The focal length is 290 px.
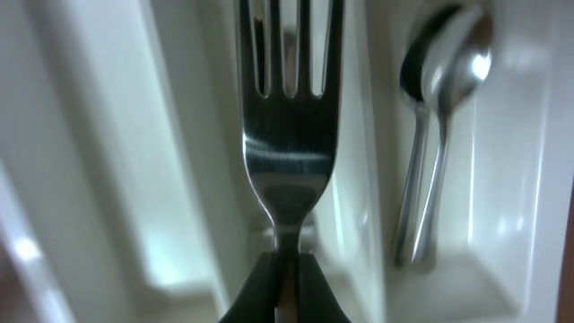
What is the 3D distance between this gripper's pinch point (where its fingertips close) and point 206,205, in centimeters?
13.3

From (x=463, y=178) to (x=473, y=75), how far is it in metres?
0.08

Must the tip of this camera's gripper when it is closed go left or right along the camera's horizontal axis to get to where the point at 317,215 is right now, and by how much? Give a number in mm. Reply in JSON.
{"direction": "right", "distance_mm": 25}

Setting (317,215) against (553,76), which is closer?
(553,76)

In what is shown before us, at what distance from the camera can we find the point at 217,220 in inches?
8.60

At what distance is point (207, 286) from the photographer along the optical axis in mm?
240

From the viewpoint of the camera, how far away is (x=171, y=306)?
0.24 metres

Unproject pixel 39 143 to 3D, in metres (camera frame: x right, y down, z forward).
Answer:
(-0.153, -0.011, 0.180)

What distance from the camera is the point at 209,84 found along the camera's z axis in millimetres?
197

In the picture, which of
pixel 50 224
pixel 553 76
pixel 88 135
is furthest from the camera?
pixel 88 135

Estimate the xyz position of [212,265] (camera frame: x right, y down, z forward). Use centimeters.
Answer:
(-5.8, 8.4, 23.2)

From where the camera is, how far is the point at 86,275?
0.20 metres

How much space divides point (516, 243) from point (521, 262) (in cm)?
1.3

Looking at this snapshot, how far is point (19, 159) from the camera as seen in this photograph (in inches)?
6.60

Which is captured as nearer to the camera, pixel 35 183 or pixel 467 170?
pixel 35 183

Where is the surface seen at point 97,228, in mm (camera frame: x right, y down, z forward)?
(-139, 50, 214)

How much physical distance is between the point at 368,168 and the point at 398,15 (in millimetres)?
104

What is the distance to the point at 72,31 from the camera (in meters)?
0.19

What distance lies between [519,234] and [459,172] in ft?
0.17

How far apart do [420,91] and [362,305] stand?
0.16m

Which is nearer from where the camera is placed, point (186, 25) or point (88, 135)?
point (186, 25)

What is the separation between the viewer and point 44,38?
18.6 centimetres

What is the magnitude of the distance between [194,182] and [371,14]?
0.17 m

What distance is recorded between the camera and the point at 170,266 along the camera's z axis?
234mm

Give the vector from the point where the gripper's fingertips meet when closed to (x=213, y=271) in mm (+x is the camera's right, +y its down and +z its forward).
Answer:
(-56, 54, 138)

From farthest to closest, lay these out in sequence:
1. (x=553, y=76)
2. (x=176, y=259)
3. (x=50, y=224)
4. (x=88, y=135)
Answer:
(x=176, y=259) > (x=88, y=135) > (x=50, y=224) > (x=553, y=76)

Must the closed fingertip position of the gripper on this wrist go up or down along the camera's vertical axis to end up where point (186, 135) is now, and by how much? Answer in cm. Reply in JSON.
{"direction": "up", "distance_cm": 5.2}
